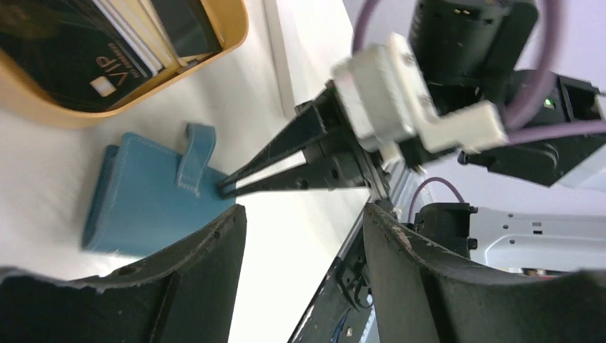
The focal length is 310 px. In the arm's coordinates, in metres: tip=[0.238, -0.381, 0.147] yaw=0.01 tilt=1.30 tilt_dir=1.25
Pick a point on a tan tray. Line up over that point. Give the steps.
Tan tray: at (26, 100)
Spot straight below the gripper: (180, 226)
Error right in the picture: about -0.098 m
Error up in the picture: about 0.053 m
Picture right, in the arm's axes = (cos(yaw), sin(yaw)) = (cos(0.01), sin(0.01)) = (1.000, 0.010)
Picture up, in the arm's axes = (-sin(yaw), cos(yaw)) = (-0.010, 1.000)
Move = error right * picture right + error up * picture up = -0.098 * (1.000, 0.010) + 0.053 * (-0.010, 1.000) = (-0.099, 0.052) m
Goal = tip + move = (0.238, -0.381) + (-0.099, 0.052) = (0.139, -0.329) m
Length of the move = sqrt((-0.099)^2 + 0.052^2) = 0.112 m
Lined up before the move (within 0.02 m)? 0.112 >= 0.02, so no
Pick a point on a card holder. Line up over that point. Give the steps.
Card holder: at (156, 199)
Spot straight below the gripper: (180, 226)
Error right in the picture: about -0.022 m
Error up in the picture: about 0.016 m
Picture right, in the arm's axes = (cos(yaw), sin(yaw)) = (cos(0.01), sin(0.01)) = (1.000, 0.010)
Picture up, in the arm's axes = (-sin(yaw), cos(yaw)) = (-0.010, 1.000)
Move = error right * picture right + error up * picture up = -0.022 * (1.000, 0.010) + 0.016 * (-0.010, 1.000) = (-0.022, 0.016) m
Goal = tip + move = (0.238, -0.381) + (-0.022, 0.016) = (0.216, -0.365) m
Length of the move = sqrt((-0.022)^2 + 0.016^2) = 0.027 m
Lined up before the move (within 0.02 m)? 0.027 >= 0.02, so no
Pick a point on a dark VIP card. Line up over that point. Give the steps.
Dark VIP card: at (61, 41)
Spot straight below the gripper: (180, 226)
Error right in the picture: about -0.089 m
Error up in the picture: about 0.101 m
Picture right, in the arm's axes = (cos(yaw), sin(yaw)) = (cos(0.01), sin(0.01)) = (1.000, 0.010)
Picture up, in the arm's axes = (-sin(yaw), cos(yaw)) = (-0.010, 1.000)
Move = error right * picture right + error up * picture up = -0.089 * (1.000, 0.010) + 0.101 * (-0.010, 1.000) = (-0.090, 0.100) m
Goal = tip + move = (0.238, -0.381) + (-0.090, 0.100) = (0.148, -0.281) m
Length of the move = sqrt((-0.090)^2 + 0.100^2) = 0.135 m
Lined up before the move (within 0.02 m)? 0.135 >= 0.02, so no
